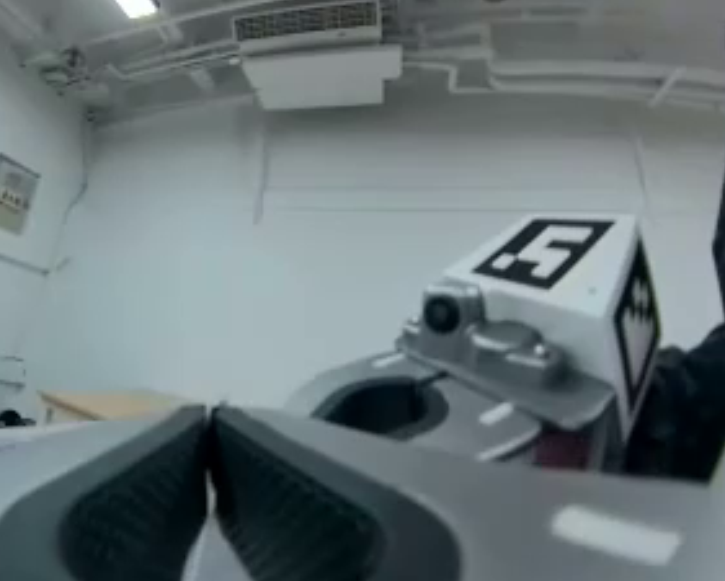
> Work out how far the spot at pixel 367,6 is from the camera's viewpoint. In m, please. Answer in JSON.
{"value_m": 1.78}
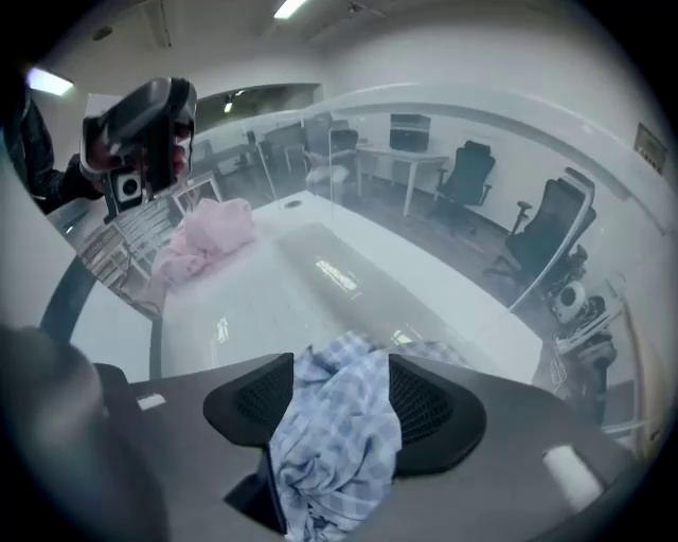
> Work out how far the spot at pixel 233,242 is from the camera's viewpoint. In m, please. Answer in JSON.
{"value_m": 0.40}
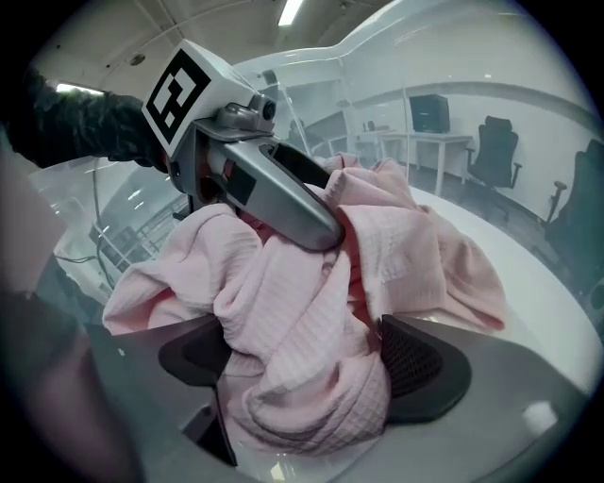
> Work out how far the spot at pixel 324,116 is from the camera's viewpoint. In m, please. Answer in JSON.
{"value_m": 3.42}
